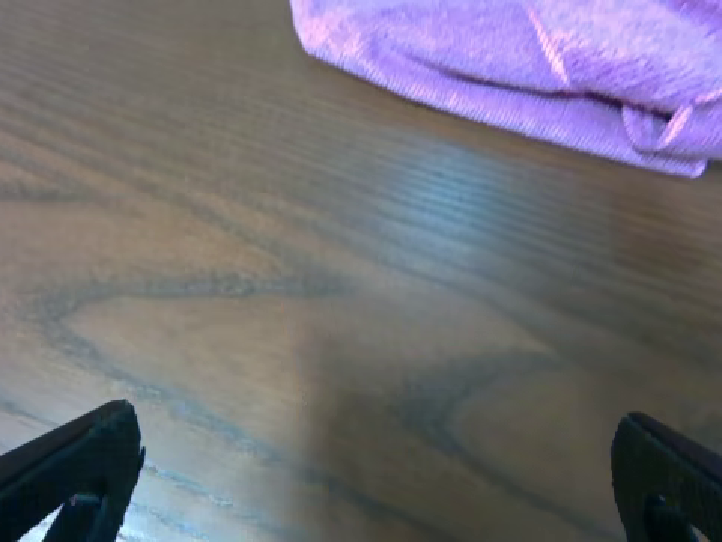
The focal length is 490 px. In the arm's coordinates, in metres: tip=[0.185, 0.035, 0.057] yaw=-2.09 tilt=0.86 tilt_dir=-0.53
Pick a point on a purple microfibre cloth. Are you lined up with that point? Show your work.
Purple microfibre cloth: at (659, 83)
Spot straight below the gripper: (369, 466)
Offset right in the image: about 0.106 m
Offset up in the image: about 0.131 m
Image right, in the arm's axes = (cos(yaw), sin(yaw)) = (cos(-2.09), sin(-2.09)) = (-0.496, -0.868)
Image up, in the arm's axes = (-sin(yaw), cos(yaw)) = (0.868, -0.496)
Move = offset right * image right + offset up * image up = 0.106 * (-0.496, -0.868) + 0.131 * (0.868, -0.496) = (0.061, -0.157) m
Target = tip + move = (0.185, 0.035) + (0.061, -0.157) = (0.246, -0.122) m
Length of the move = sqrt(0.061^2 + (-0.157)^2) = 0.168 m
Lined up (within 0.02 m)? 0.168 >= 0.02, so no
